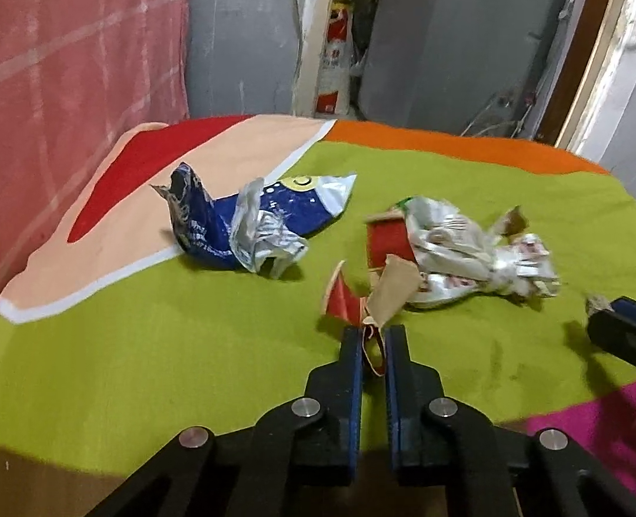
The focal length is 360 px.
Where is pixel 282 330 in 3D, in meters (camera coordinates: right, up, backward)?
(-0.015, -0.029, -0.143)

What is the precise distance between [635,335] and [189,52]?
2.268 feet

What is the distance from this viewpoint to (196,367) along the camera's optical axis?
0.405 ft

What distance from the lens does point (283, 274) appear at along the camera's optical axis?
16.8cm

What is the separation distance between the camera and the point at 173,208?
13.5 cm

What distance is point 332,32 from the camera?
128.8 cm

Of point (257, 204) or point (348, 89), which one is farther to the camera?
point (348, 89)

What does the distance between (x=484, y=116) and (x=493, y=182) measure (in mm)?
987

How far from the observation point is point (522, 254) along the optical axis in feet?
0.542

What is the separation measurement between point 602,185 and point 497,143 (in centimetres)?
11.6

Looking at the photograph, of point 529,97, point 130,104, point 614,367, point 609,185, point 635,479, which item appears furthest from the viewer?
point 529,97

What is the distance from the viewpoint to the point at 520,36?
33.85 inches

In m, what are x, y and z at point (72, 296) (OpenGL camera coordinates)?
(-0.112, -0.018, -0.135)

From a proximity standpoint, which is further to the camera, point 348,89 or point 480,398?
point 348,89

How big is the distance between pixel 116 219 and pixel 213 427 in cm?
12.4

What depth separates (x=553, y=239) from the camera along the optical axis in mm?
211

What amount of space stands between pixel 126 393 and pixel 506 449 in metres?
0.120

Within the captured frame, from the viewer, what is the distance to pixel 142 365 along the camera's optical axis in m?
0.119

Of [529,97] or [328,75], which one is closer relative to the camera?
[529,97]

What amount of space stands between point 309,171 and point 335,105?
1.434 m

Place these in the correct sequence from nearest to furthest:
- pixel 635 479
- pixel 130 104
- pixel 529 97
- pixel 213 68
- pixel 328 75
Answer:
pixel 635 479 → pixel 130 104 → pixel 213 68 → pixel 529 97 → pixel 328 75

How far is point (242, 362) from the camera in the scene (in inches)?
5.05

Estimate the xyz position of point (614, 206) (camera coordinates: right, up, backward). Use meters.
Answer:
(0.257, 0.043, -0.235)
